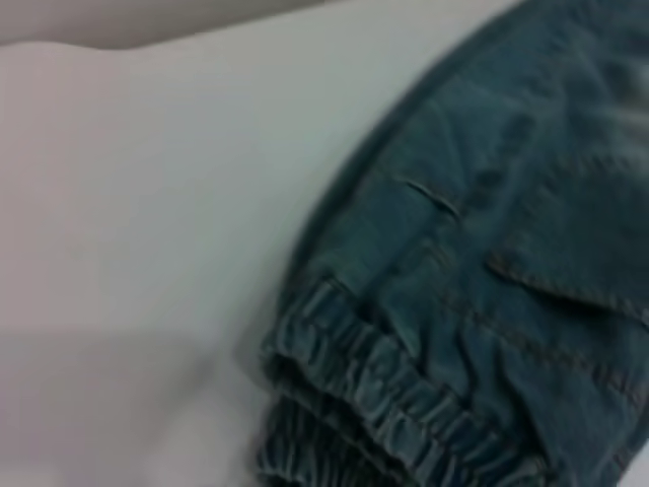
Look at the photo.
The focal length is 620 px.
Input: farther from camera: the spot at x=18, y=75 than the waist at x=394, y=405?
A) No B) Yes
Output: B) Yes
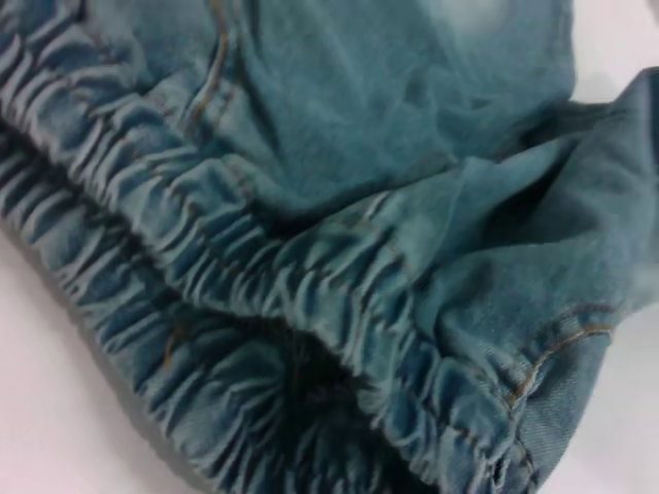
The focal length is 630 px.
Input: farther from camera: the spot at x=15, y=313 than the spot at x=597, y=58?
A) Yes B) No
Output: B) No
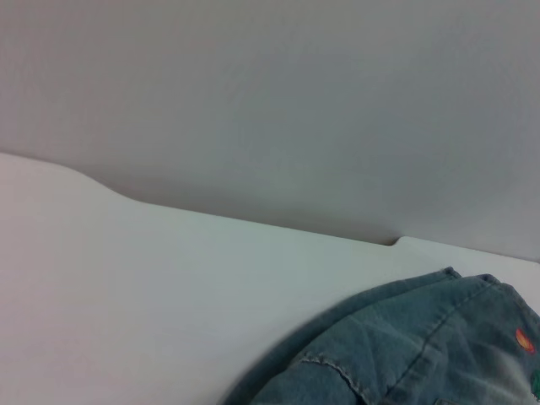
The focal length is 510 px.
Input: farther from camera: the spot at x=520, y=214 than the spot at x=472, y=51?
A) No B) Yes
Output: B) Yes
